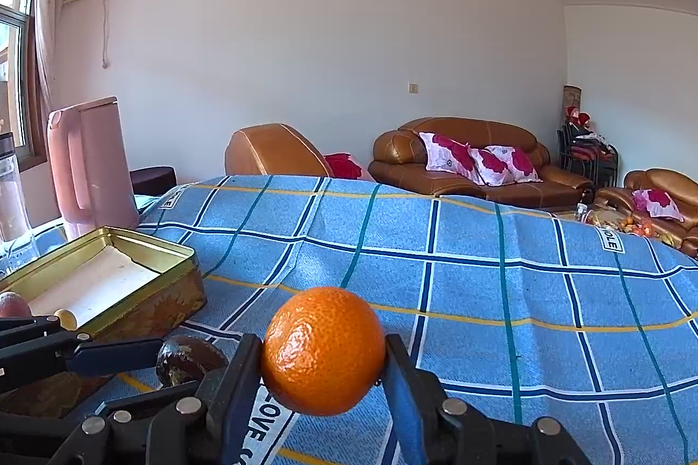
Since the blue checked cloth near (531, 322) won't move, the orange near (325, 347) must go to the right in the image to meet it.
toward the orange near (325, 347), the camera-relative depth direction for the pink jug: closer
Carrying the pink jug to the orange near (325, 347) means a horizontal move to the right in the frame.
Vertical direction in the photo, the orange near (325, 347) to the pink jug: up.
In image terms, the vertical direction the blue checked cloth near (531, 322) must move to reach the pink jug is up.
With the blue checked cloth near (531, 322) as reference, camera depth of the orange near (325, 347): closer.
